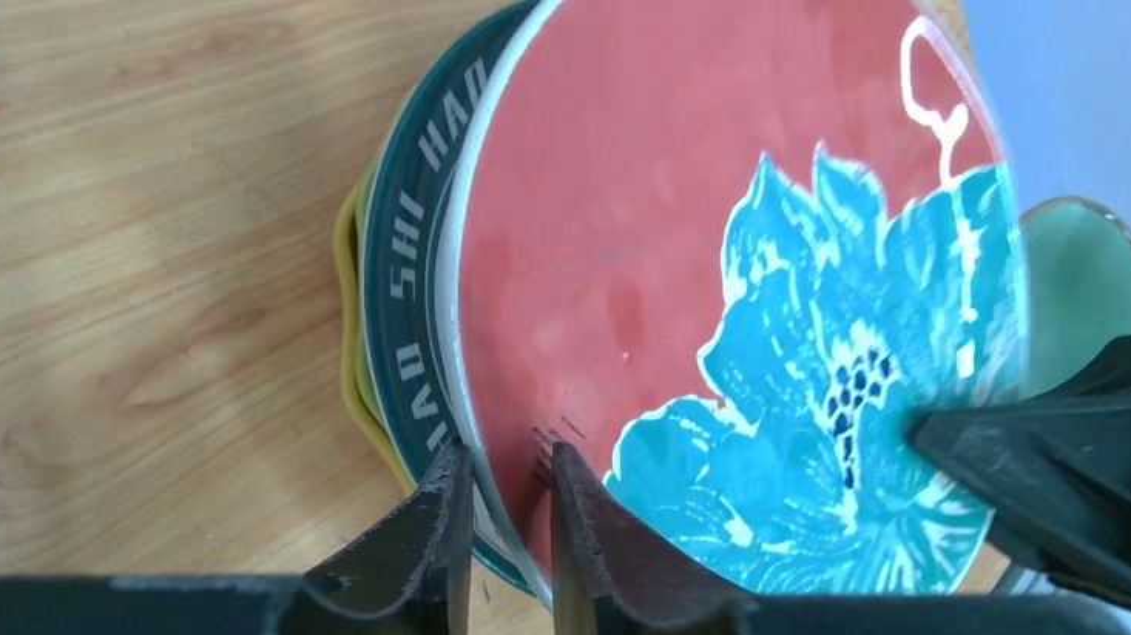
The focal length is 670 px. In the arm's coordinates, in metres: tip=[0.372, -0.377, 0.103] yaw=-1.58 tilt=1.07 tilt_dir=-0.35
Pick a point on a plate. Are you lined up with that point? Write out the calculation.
Plate: pixel (732, 265)
Going straight down, the gripper lands at: (518, 453)
Gap right in the image: about 0.070 m
Gap up in the image: about 0.053 m
Image right, in the arm's axes = (cos(yaw), sin(yaw)) = (cos(-1.58), sin(-1.58)) = (-0.009, -1.000)
Image up, in the arm's axes = (-sin(yaw), cos(yaw)) = (1.000, -0.009)
Move = gap right * image right + gap up * image up = 0.070 * (-0.009, -1.000) + 0.053 * (1.000, -0.009) = (0.052, -0.070) m
New position = tip + move = (0.372, -0.377) + (0.052, -0.070) = (0.424, -0.447) m
Distance to move = sqrt(0.052^2 + (-0.070)^2) = 0.087 m
Lined up (within 0.02 m)? 0.087 >= 0.02, so no
